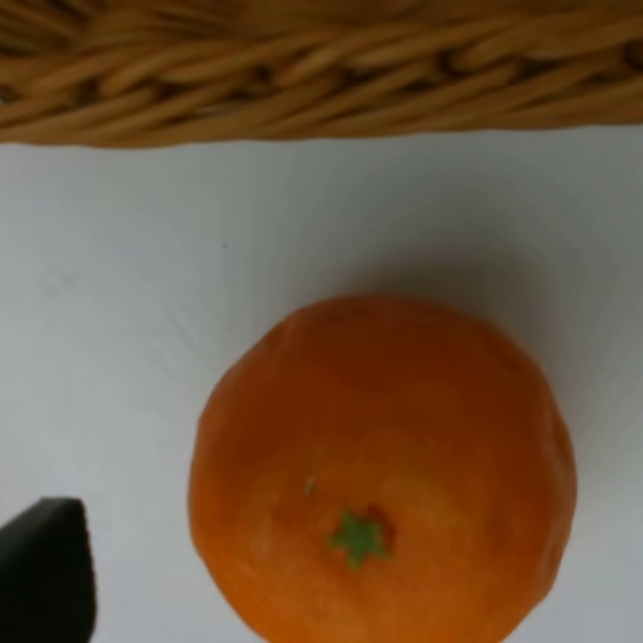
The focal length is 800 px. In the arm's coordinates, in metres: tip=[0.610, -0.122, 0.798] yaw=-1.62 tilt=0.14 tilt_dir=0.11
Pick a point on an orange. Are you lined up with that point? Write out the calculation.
Orange: at (381, 470)
Spot straight below the gripper: (396, 484)
Gap right in the image ≈ -0.002 m
Gap up in the image ≈ 0.002 m
Image right, in the arm's axes = (cos(yaw), sin(yaw)) = (cos(-1.62), sin(-1.62)) = (-0.049, -0.999)
Image up, in the arm's axes = (-sin(yaw), cos(yaw)) = (0.999, -0.049)
Move = gap right · image right + gap up · image up = -0.002 · (-0.049, -0.999) + 0.002 · (0.999, -0.049) = (0.002, 0.002) m
Goal = tip + move = (0.610, -0.122) + (0.002, 0.002) = (0.612, -0.120) m
Distance to move = √(0.002² + 0.002²) = 0.003 m
Lined up (within 0.02 m)? 0.003 < 0.02, so yes
